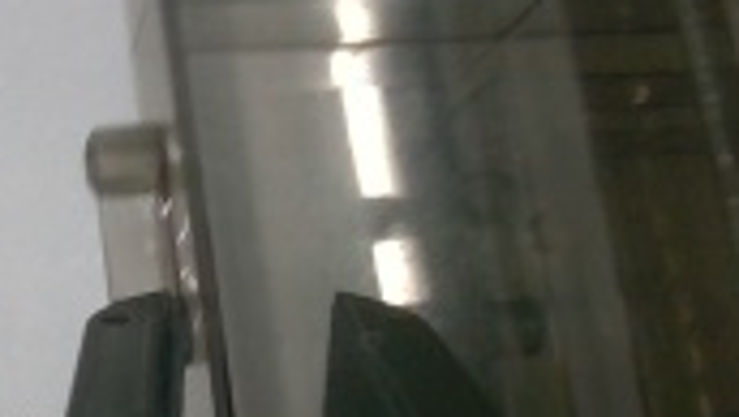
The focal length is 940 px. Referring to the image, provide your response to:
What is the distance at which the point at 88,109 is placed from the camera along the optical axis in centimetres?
21.9

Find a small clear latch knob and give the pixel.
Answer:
(122, 165)

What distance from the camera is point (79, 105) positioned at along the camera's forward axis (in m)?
0.218

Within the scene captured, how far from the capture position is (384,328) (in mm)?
99

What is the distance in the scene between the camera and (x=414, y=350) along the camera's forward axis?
0.312 ft

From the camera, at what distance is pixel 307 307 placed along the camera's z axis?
20.9 centimetres

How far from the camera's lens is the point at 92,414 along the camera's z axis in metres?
0.078

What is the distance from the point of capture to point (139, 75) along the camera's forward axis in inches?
8.90
